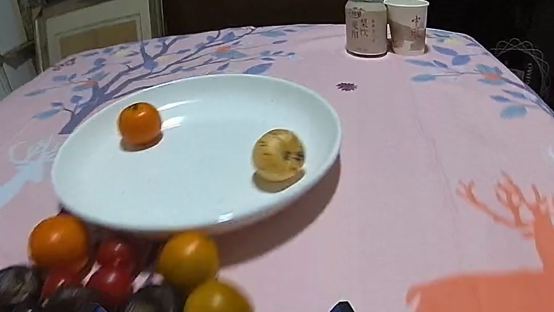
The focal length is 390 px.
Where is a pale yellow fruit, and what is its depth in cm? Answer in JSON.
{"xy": [278, 152], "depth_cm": 28.1}
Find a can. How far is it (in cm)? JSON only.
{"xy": [365, 10], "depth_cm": 47.7}
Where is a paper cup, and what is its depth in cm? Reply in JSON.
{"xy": [406, 13], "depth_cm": 46.5}
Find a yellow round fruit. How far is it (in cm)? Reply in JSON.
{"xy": [216, 309], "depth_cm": 19.3}
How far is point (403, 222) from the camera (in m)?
0.258
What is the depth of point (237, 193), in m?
0.302
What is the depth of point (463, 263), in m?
0.218
